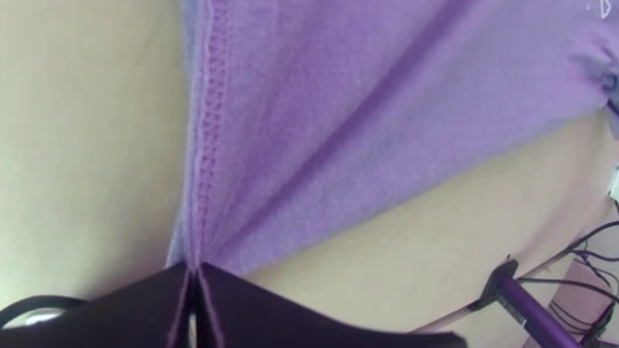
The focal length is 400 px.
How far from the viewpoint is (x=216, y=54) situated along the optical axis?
15.2cm

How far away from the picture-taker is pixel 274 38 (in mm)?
162

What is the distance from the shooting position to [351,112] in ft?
0.641

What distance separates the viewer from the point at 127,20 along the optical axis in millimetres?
137

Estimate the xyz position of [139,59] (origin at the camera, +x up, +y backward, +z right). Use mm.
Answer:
(47, -145, -67)

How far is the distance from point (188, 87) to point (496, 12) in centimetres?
19.8

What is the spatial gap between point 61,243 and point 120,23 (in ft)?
0.353

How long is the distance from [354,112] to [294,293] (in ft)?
0.383

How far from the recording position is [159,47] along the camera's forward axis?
0.147 metres

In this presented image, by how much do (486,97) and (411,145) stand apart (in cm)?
7.4

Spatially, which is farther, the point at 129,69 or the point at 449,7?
the point at 449,7

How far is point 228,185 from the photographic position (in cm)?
16.9

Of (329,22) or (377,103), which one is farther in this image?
(377,103)

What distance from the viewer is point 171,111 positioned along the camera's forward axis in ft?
0.528

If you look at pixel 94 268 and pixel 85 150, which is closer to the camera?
pixel 85 150

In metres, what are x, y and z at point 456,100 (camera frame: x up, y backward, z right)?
(0.044, -0.236, 0.094)

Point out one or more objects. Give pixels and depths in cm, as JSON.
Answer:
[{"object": "stitched hem", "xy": [206, 139], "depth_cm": 15.6}]

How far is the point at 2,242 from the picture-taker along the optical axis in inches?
5.75
